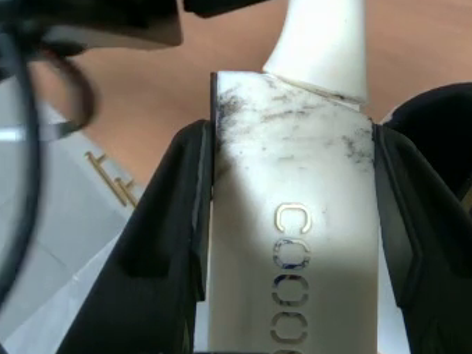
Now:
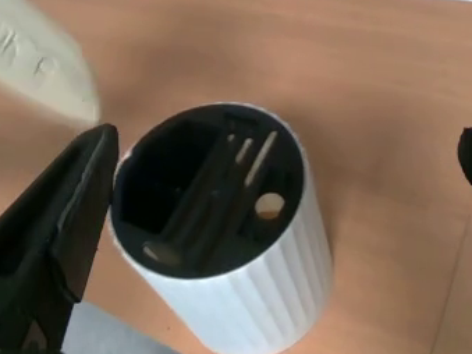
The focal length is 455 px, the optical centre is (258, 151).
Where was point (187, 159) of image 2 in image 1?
[458, 142]
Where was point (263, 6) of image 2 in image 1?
[455, 0]
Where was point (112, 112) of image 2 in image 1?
hidden
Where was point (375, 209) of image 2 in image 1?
out of view
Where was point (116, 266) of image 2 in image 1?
hidden
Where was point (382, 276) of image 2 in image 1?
out of view
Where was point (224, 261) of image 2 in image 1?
out of view
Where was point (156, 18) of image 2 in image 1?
out of view
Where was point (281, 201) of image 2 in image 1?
out of view
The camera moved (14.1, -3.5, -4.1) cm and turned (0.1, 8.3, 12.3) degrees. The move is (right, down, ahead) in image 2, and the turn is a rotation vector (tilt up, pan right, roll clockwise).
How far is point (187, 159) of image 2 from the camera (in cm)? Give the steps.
Same point in image 1: (458, 142)
Lens distortion: small
Corrected for the turn = (458, 142) rotated by (-0.1, -8.3, -12.3) degrees = (378, 110)
Parallax in x = 378 - 187 = 191 px
Pixels from centre = 378 - 258 = 120 px
Depth = (focal length × move right - pixels from centre × move ahead) / parallax = (455 × 14.1 - 120 × (-4.1)) / 191 = (6415.5 - (-492)) / 191 = 6907.5 / 191 = 36.2 cm
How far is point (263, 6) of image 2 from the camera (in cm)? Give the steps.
Same point in image 1: (455, 0)
Lens distortion: small
Corrected for the turn = (455, 0) rotated by (-0.1, -8.3, -12.3) degrees = (347, -22)
Parallax in x = 347 - 263 = 84 px
Pixels from centre = 347 - 258 = 89 px
Depth = (focal length × move right - pixels from centre × move ahead) / parallax = (455 × 14.1 - 89 × (-4.1)) / 84 = (6415.5 - (-364.9)) / 84 = 6780.4 / 84 = 80.7 cm
